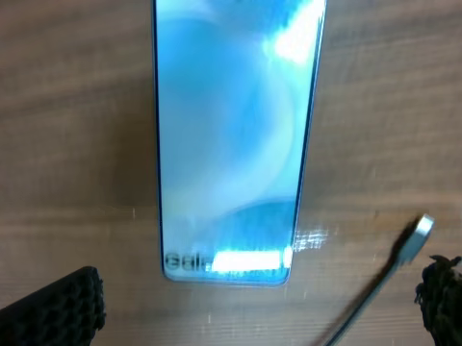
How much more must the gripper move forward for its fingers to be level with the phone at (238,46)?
80 millimeters

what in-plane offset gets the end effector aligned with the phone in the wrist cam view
6 millimeters to the left, 62 millimeters up

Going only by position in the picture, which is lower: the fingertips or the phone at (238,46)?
the fingertips

